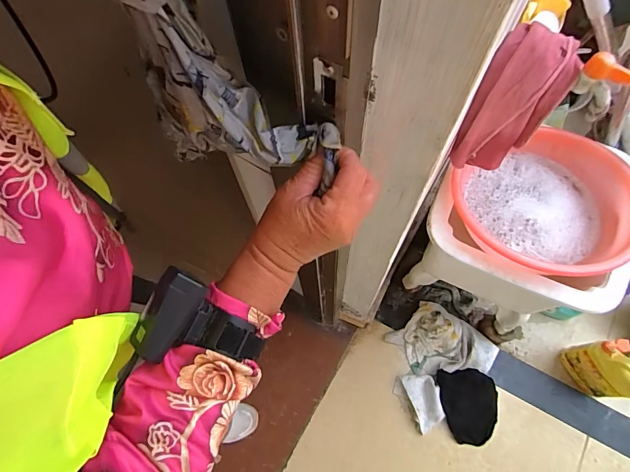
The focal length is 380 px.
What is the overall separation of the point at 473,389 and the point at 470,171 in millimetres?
606

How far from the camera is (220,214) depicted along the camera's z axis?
154.1 centimetres

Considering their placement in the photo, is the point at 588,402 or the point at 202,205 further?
the point at 202,205

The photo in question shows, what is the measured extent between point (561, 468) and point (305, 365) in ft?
2.418

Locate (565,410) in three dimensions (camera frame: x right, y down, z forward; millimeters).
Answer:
(694, 485, 1063)

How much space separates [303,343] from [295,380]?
0.351 ft

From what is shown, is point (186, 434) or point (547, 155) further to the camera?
point (547, 155)

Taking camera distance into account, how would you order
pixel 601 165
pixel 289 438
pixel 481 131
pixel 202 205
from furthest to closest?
pixel 202 205 → pixel 289 438 → pixel 601 165 → pixel 481 131

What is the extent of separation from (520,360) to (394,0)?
117.0 cm

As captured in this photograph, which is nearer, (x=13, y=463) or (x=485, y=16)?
(x=13, y=463)

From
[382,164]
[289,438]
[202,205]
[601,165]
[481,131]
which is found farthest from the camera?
[202,205]

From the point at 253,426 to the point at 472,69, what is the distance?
104.6 centimetres

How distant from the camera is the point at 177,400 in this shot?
280 millimetres

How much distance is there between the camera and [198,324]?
0.303 m

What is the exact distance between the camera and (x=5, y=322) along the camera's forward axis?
0.173 m

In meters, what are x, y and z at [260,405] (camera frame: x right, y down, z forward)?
(-0.156, 0.481, 1.089)

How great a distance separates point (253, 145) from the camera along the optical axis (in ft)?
1.001

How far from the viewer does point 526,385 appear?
1087 mm

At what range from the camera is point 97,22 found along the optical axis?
5.481 ft

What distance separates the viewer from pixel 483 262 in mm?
738

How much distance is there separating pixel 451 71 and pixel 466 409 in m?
1.020

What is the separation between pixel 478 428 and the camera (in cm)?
101.9

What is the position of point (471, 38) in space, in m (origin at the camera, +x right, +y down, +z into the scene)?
(0.096, -0.122, 0.236)
